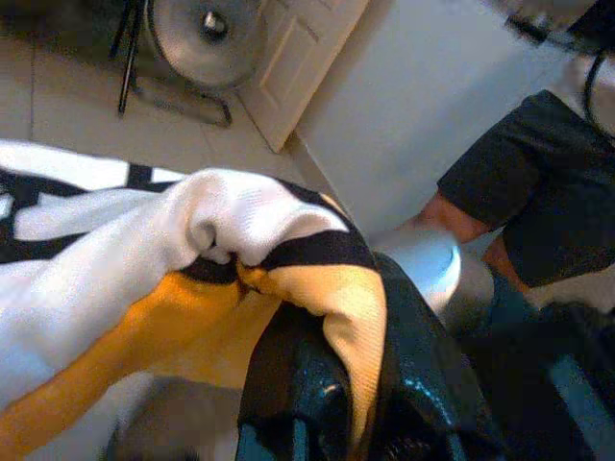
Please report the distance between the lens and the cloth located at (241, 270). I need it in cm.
That's 7.5cm.
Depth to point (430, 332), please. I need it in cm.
The depth is 6.4cm.
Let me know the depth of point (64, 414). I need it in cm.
It's 7.9cm away.
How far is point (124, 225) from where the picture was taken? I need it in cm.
Its depth is about 7.5cm.
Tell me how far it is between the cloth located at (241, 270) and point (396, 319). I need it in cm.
About 3.0cm, straight-line.
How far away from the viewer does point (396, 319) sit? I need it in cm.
Looks like 6.4cm.
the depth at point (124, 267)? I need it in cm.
It's 7.1cm away.
